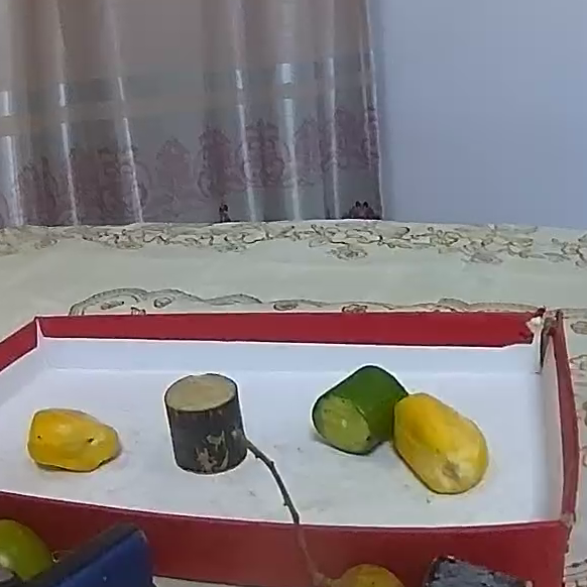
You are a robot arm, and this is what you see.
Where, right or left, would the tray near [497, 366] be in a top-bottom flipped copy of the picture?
right
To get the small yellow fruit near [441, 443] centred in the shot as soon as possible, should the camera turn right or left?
right
